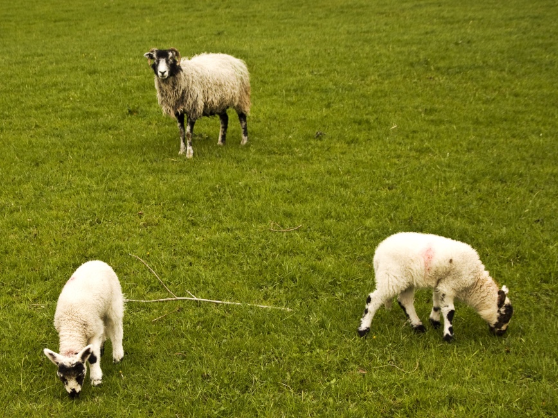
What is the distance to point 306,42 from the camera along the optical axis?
2020cm

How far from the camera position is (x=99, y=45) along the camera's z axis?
2089 cm

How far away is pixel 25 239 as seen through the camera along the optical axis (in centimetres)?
817

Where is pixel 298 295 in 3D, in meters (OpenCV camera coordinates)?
(0.26, 1.13, 6.69)

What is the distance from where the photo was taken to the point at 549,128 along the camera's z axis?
11915 millimetres

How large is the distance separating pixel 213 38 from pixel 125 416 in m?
18.6

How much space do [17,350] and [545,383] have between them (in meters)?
5.55

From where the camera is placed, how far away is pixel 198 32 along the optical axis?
22.3 metres

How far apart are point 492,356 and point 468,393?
25.6 inches

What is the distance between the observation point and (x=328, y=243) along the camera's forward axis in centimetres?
786

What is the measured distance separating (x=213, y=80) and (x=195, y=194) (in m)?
3.12

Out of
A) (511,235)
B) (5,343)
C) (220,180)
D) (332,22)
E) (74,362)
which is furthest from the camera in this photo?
(332,22)

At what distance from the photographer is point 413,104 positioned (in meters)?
13.9

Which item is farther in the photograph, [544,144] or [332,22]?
[332,22]

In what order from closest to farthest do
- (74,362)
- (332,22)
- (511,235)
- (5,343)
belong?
(74,362), (5,343), (511,235), (332,22)

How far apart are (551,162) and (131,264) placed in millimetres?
8284

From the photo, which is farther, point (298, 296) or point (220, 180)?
point (220, 180)

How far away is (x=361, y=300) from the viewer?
6.50 m

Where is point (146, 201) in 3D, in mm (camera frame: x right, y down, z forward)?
(-2370, -127, 9314)

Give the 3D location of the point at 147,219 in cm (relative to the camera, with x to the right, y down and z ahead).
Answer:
(-222, 17, 876)

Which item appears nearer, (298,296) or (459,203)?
(298,296)

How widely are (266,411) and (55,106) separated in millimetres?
12448

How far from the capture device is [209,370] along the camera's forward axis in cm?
543
